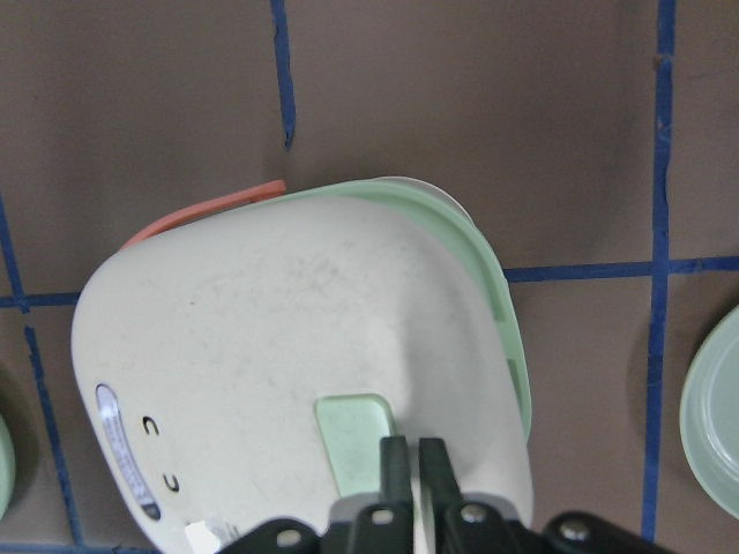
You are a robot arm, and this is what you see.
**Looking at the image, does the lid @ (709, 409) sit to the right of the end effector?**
yep

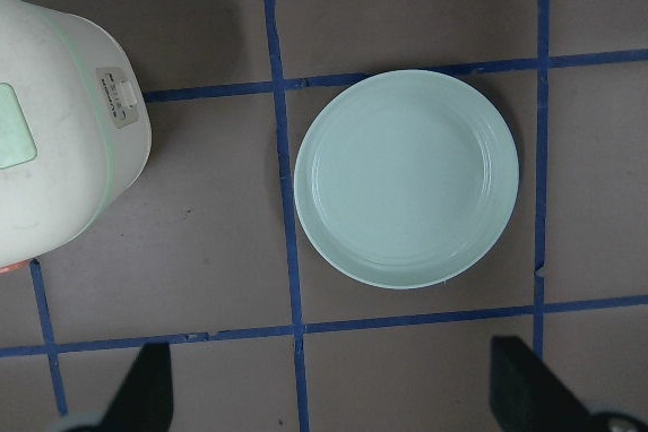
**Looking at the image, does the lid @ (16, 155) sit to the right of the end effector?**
nope

